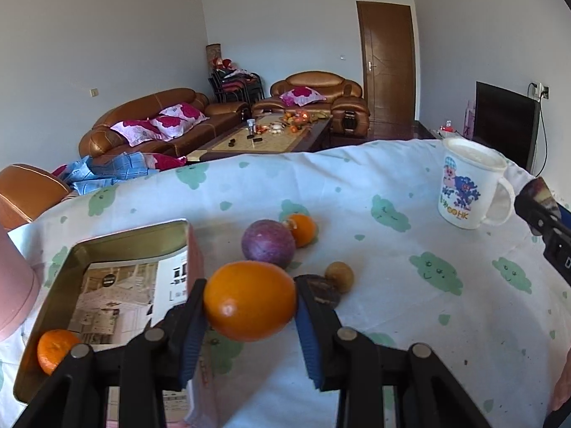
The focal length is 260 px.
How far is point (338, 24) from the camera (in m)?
2.96
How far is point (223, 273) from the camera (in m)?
0.10
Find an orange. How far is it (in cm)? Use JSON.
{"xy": [249, 298], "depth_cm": 9.3}
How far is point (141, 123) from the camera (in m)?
2.17
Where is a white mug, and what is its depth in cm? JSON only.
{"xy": [468, 209], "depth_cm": 23.3}
